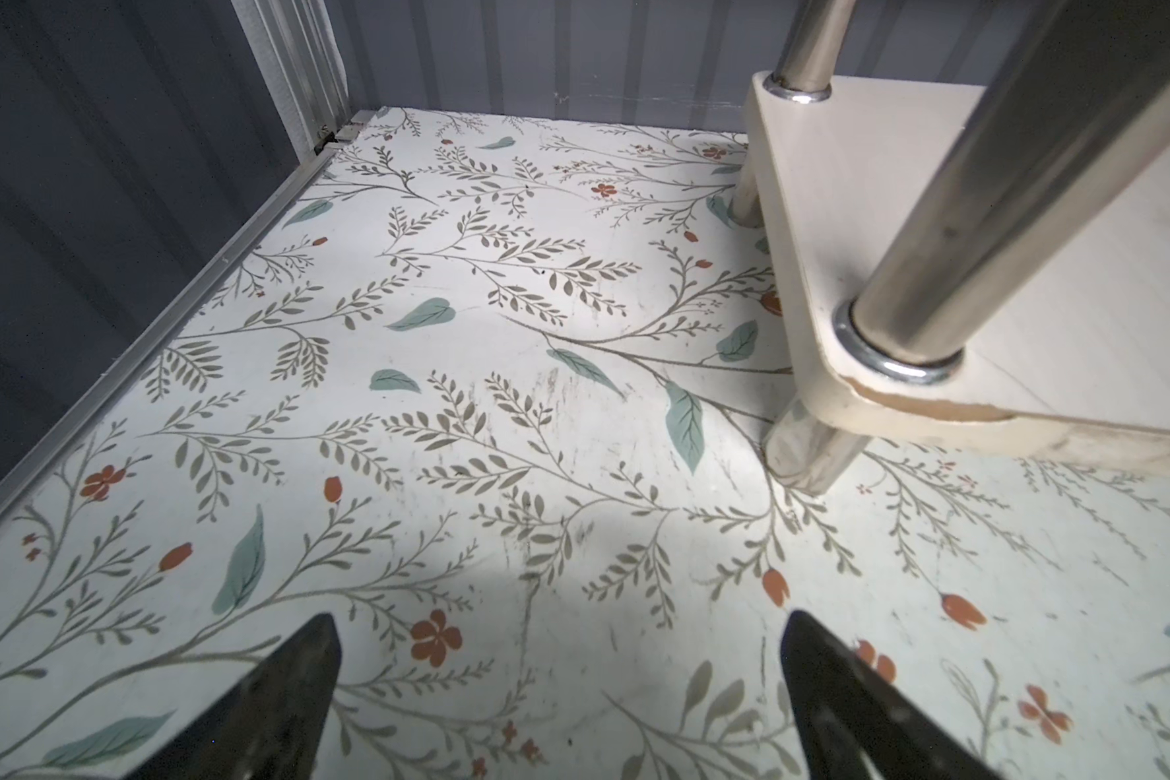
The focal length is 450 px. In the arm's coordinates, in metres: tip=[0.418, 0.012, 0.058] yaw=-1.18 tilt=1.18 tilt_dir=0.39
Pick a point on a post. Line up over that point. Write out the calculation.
Post: pixel (1084, 105)
Spot straight below the gripper: (558, 682)
Offset right in the picture ≈ 0.082 m
Offset up in the picture ≈ 0.050 m
Picture right, in the arm's axes = (cos(yaw), sin(yaw)) = (cos(-1.18), sin(-1.18)) = (0.381, -0.925)
Picture up, in the arm's axes = (-sin(yaw), cos(yaw)) = (0.925, 0.381)
Move = offset right · picture right + offset up · picture up = 0.082 · (0.381, -0.925) + 0.050 · (0.925, 0.381) = (0.077, -0.057) m
Goal = tip + move = (0.418, 0.012) + (0.077, -0.057) = (0.495, -0.045) m
Distance to move = √(0.077² + (-0.057)²) = 0.096 m
Lined up before moving (within 0.02 m)? 0.096 ≥ 0.02, so no
